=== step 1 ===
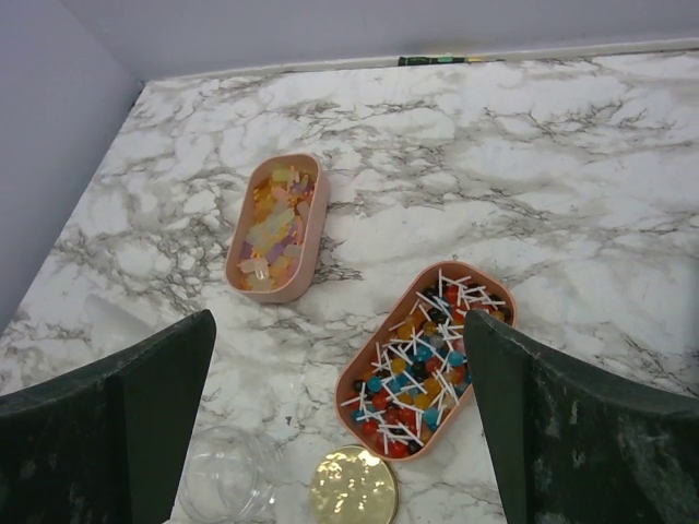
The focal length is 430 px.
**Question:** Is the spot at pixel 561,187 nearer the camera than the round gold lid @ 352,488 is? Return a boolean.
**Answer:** false

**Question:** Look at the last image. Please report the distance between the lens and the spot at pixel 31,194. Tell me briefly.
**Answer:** Approximately 0.705 metres.

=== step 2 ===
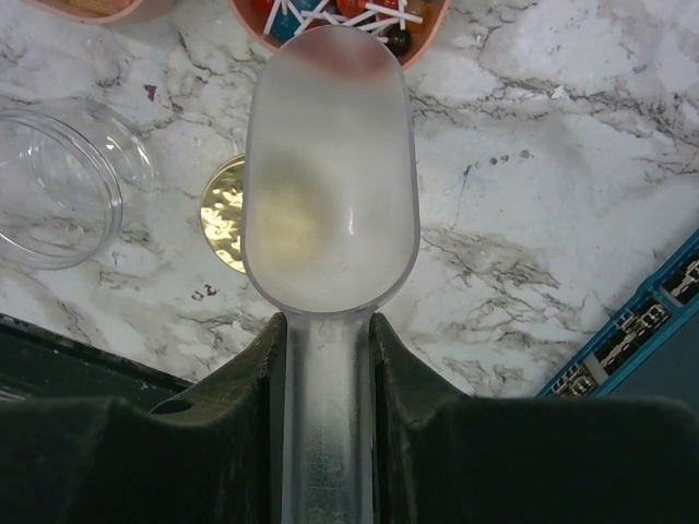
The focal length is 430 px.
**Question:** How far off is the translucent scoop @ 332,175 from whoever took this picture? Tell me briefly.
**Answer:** 0.136 metres from the camera.

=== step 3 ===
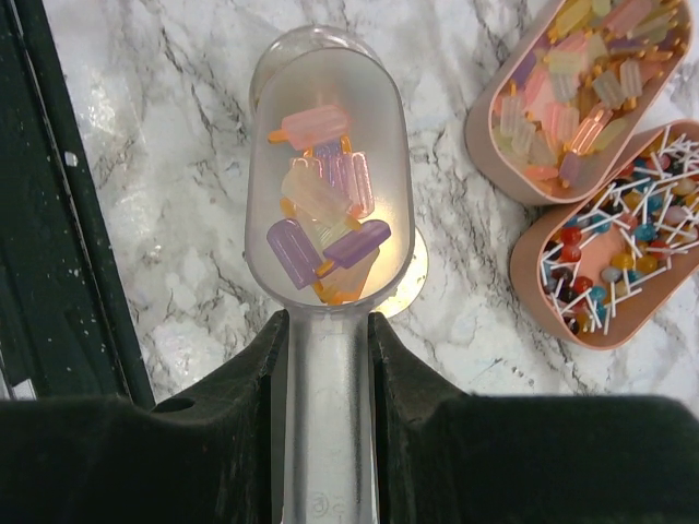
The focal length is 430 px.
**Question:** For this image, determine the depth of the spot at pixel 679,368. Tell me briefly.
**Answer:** Estimated at 0.373 metres.

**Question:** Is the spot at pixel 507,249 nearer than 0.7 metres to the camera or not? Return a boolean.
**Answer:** true

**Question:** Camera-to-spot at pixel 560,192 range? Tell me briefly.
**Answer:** 0.311 metres or so.

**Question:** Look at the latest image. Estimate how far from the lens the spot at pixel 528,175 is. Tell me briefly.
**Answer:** Somewhere near 0.309 metres.

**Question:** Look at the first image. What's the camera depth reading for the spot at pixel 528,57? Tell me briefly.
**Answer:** About 0.549 metres.

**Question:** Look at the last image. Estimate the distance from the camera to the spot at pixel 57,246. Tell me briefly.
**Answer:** The depth is 0.274 metres.

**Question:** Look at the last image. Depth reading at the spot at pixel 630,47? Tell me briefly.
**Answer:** Close to 0.319 metres.

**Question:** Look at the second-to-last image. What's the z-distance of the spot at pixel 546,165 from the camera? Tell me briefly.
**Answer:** I'd say 0.263 metres.

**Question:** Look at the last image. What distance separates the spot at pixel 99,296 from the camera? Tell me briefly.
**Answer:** It's roughly 0.281 metres from the lens.

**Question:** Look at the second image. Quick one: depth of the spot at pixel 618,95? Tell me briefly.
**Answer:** I'd say 0.243 metres.

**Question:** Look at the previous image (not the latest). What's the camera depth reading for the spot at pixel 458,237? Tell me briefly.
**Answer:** I'd say 0.287 metres.

